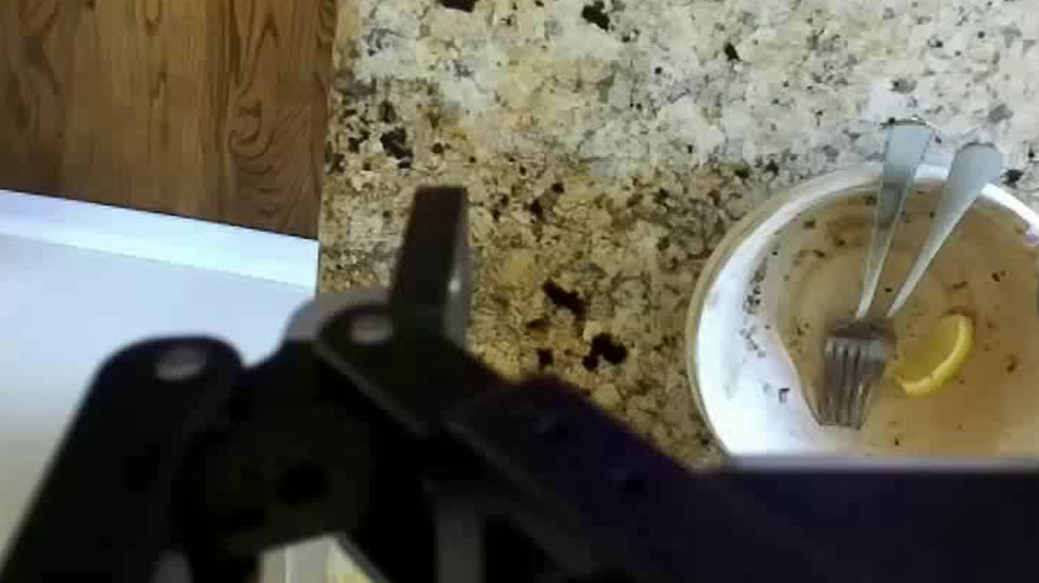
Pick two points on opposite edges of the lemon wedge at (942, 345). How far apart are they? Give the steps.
Actual span ≈ 5.6 cm
Edge pixels: (901, 387), (969, 319)
Apparent span = √((969 − 901)² + (387 − 319)²) = 96 px
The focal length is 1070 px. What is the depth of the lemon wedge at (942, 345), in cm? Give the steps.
Depth = focal length × actual span / apparent span = 1070 × 5.6 / 96 = 62.4 cm
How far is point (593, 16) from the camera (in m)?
0.597
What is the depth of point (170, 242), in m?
1.644
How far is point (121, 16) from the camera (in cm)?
163.0
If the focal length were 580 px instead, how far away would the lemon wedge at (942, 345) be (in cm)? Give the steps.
Depth = focal length × actual span / apparent span = 580 × 5.6 / 96 = 33.8 cm
